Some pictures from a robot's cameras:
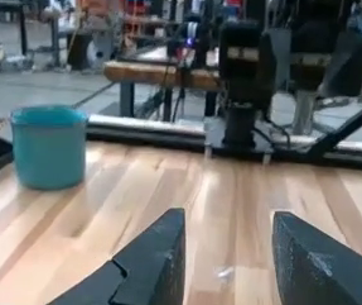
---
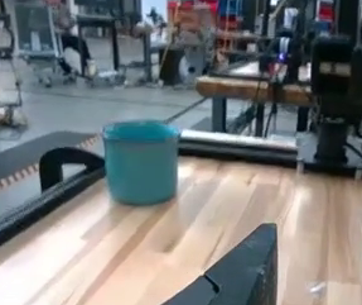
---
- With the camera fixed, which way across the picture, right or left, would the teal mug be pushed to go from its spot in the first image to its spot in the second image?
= right
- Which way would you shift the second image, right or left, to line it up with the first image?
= left
